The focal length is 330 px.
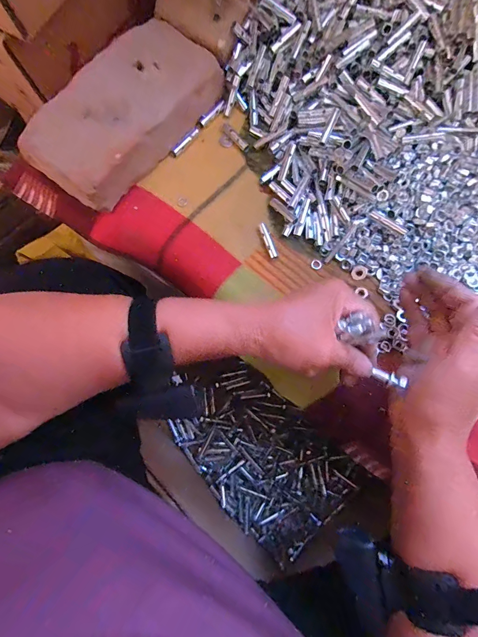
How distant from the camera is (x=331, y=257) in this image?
0.382 metres

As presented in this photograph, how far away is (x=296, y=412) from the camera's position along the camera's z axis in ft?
1.916

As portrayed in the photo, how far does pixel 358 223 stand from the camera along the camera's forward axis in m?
0.367

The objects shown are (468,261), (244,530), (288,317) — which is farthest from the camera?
(244,530)

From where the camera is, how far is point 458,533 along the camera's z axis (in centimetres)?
22.9

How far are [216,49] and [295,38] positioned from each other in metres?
0.096

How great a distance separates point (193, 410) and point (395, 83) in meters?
0.556

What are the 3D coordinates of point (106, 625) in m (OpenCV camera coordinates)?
(-0.075, 0.174, 0.187)

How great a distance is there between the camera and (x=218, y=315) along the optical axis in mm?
259

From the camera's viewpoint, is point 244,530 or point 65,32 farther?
point 244,530

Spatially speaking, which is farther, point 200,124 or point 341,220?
point 200,124

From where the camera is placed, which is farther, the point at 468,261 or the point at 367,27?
the point at 367,27

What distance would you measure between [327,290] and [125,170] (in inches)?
10.39

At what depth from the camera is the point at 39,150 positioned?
356 mm

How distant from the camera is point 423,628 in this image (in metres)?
0.228

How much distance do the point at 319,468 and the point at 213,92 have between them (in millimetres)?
580

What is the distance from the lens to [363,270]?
37.0cm

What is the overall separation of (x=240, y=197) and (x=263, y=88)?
14.6cm

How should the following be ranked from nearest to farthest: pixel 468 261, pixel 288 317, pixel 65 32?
1. pixel 288 317
2. pixel 468 261
3. pixel 65 32

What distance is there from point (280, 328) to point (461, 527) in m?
0.188

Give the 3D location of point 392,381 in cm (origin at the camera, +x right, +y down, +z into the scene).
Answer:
(12.5, 5.2, 26.9)

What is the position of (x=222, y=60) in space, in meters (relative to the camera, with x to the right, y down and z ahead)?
(-0.020, -0.321, 0.408)

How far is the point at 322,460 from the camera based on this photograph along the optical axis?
22.03 inches
